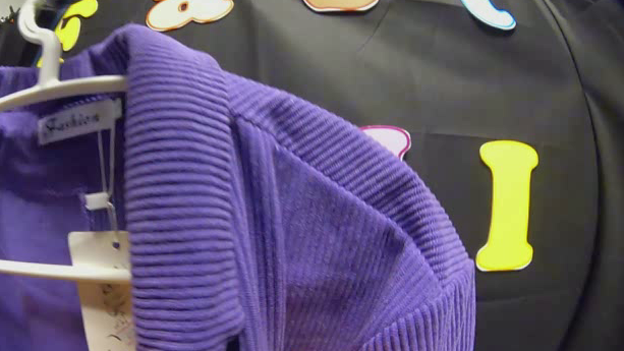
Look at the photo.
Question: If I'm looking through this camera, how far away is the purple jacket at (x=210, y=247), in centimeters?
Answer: 8.9

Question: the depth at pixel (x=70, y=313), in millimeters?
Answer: 114

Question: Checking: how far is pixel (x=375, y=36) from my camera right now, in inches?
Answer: 25.6

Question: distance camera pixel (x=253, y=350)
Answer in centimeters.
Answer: 9.1

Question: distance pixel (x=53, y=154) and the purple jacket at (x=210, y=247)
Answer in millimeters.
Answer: 106

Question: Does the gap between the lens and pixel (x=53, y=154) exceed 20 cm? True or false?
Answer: false

